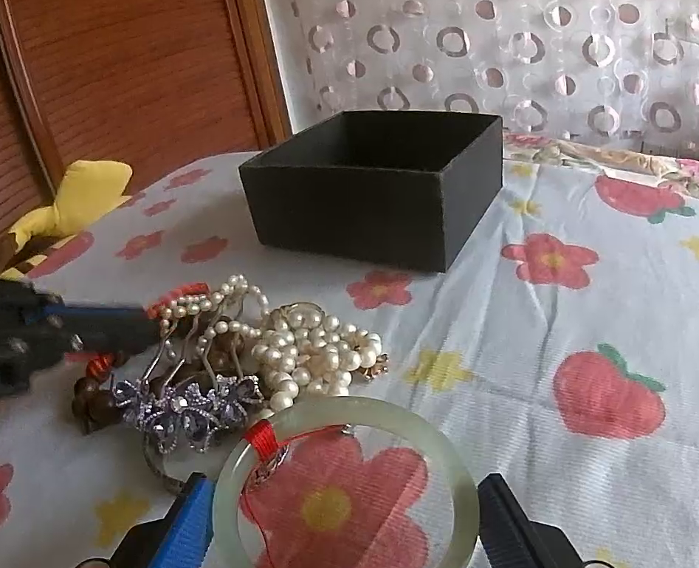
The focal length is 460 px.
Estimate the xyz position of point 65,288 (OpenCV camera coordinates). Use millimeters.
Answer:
(-227, -6, 316)

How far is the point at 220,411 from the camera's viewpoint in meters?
0.159

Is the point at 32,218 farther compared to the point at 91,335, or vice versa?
the point at 32,218

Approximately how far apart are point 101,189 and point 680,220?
2.494ft

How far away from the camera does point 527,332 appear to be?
191mm

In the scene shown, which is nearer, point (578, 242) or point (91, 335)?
point (91, 335)

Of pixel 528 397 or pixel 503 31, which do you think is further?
pixel 503 31

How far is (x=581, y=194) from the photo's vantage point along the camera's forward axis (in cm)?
30.2

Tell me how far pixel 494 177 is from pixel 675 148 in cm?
194.1

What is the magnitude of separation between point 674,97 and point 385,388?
2065 mm

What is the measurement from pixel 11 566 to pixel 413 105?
7.266 feet

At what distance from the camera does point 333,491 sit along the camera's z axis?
0.141 m

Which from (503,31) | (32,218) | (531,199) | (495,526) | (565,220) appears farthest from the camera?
(503,31)

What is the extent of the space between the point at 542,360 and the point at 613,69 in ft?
6.450

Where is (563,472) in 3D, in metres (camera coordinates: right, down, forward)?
(0.073, 0.060, 0.131)

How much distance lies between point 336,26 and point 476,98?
74.6 centimetres

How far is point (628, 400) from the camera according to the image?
15.0 centimetres

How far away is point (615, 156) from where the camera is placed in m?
1.094

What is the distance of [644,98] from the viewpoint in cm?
154.0

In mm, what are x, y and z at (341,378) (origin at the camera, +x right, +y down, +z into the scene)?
(-3, 36, 170)

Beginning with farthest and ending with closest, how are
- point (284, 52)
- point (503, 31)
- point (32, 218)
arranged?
point (284, 52) → point (503, 31) → point (32, 218)

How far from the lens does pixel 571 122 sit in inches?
69.63

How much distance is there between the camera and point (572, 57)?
1.603 meters
